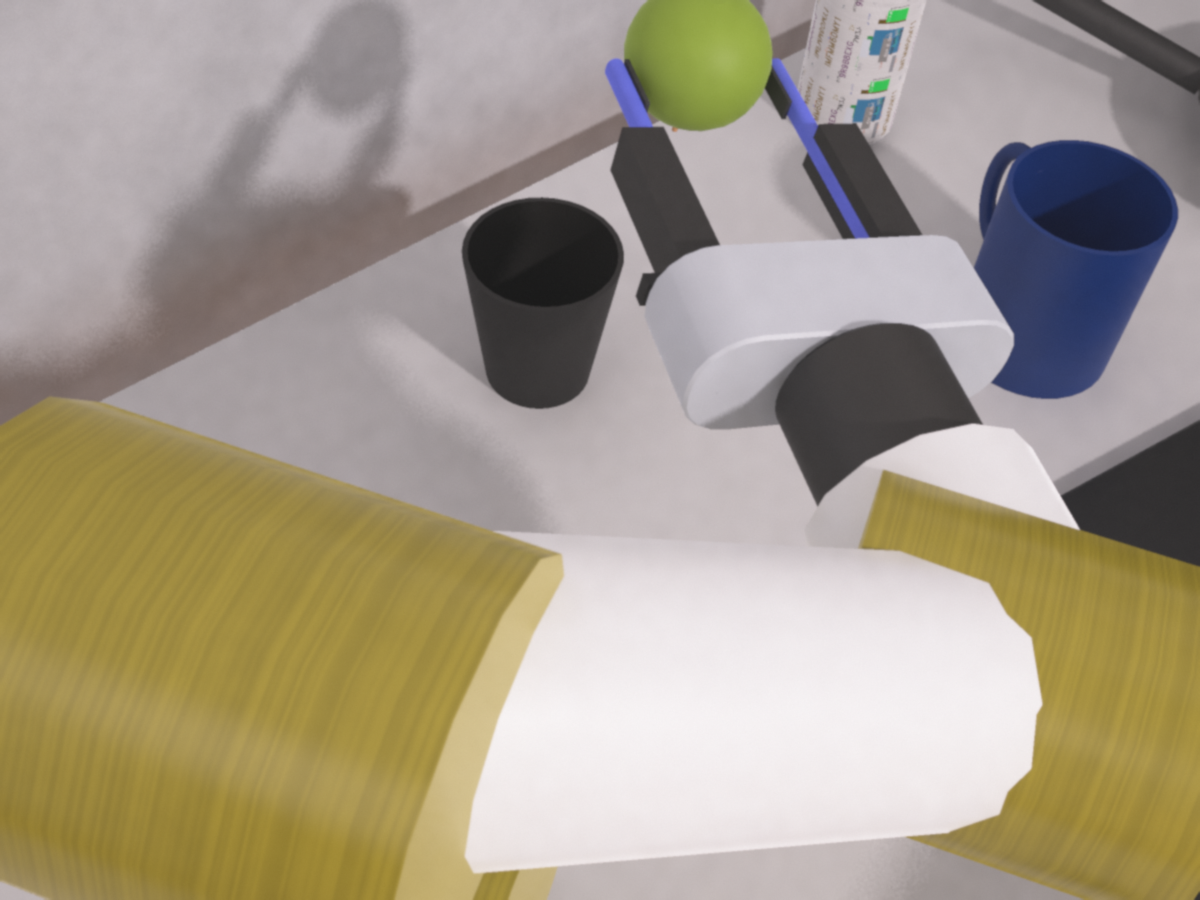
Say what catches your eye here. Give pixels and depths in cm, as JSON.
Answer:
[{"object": "mug", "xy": [1059, 278], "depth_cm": 77.2}]

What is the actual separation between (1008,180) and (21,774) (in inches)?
25.17

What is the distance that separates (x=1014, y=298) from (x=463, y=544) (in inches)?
22.50

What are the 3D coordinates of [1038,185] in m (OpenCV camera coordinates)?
(0.247, -0.149, 0.829)

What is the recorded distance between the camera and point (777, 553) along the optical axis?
380 mm

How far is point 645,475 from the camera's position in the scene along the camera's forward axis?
79.0cm

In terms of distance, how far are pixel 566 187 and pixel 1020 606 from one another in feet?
1.915

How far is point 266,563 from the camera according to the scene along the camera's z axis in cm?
28.1

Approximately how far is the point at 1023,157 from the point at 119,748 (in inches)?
25.70

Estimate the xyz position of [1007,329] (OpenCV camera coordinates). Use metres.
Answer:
(0.144, -0.042, 0.519)

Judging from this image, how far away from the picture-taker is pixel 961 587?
0.397 meters

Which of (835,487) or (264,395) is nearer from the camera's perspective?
(835,487)

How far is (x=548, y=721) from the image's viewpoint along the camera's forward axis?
31.3 cm

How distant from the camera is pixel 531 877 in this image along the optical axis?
0.445 metres

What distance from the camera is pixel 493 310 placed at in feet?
2.454

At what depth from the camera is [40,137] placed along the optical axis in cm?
73.1

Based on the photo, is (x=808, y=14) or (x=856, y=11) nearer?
(x=856, y=11)

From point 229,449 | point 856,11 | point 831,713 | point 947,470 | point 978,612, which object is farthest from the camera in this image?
point 856,11
